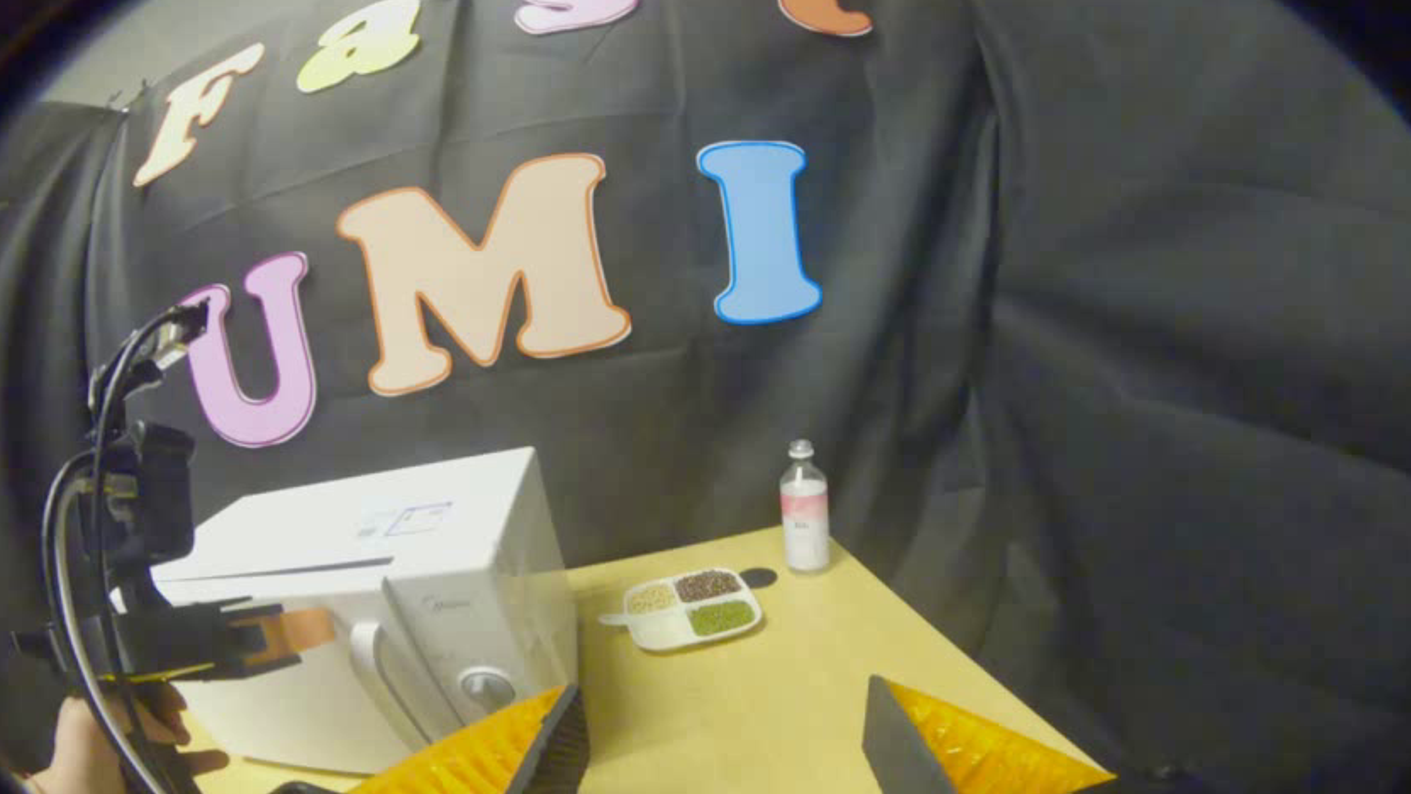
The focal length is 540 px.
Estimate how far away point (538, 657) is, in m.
0.385
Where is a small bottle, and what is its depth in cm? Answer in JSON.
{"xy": [808, 545], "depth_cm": 68.1}
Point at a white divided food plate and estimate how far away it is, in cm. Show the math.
Pixel: (687, 609)
Edge pixels: (621, 624), (752, 595)
Size in pixels = √((752 - 621)² + (624 - 595)²) = 134 px
Real size ≈ 16.5 cm
Distance = focal length × real size / size in pixels = 540 × 16.5 / 134 = 66.5 cm
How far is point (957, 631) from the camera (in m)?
0.955
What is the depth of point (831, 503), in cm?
84.3
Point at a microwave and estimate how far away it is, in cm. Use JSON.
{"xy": [416, 550], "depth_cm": 34.8}
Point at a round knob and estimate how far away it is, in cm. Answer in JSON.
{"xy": [484, 686], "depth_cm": 34.2}
